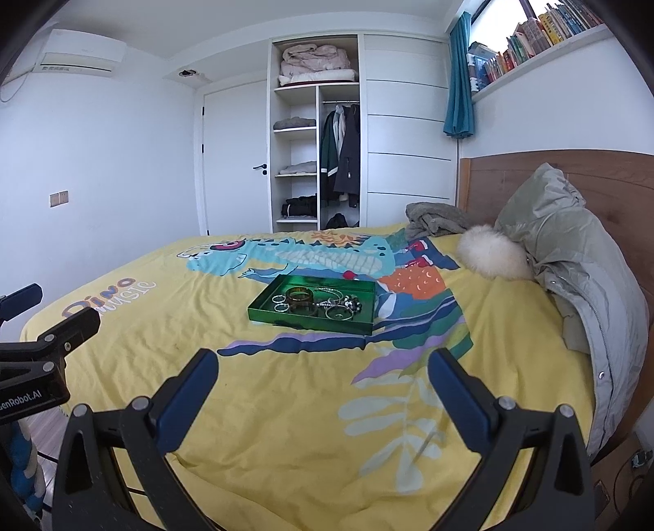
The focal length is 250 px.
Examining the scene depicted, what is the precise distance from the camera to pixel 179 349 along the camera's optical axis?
0.478 meters

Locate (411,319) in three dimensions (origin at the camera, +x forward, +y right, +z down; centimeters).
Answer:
(56.1, 20.7, 10.5)

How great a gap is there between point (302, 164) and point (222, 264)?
4.725ft

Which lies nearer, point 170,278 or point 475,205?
point 170,278

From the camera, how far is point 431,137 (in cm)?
150.7

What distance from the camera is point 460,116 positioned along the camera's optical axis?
45.42 inches

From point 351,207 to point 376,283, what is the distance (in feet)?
5.008

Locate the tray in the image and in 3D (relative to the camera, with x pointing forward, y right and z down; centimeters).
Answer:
[303,321], at (56.3, -4.7, 10.6)

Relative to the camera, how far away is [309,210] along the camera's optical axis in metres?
2.014

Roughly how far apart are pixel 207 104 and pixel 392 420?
124.54 inches

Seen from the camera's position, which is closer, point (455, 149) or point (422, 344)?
point (422, 344)

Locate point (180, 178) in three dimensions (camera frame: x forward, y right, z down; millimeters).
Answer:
(2254, -1551, -1042)

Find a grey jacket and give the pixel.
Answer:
(572,262)

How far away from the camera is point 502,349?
30.6 cm

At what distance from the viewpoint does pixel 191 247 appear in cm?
125.8

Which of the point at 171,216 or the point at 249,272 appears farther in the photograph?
the point at 171,216

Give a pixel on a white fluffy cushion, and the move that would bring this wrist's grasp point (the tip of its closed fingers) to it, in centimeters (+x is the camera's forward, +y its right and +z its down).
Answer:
(493, 255), offset (39.9, 42.7, -8.4)

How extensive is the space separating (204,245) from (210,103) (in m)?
2.070

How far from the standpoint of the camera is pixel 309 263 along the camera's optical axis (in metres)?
0.938

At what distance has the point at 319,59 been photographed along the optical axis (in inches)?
58.90
